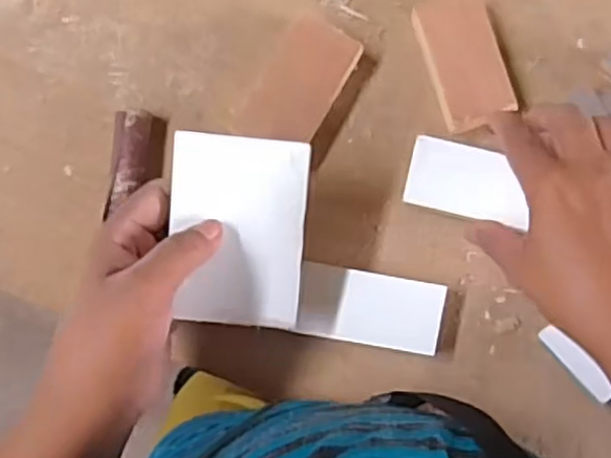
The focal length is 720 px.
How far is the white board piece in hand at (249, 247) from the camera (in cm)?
39.2
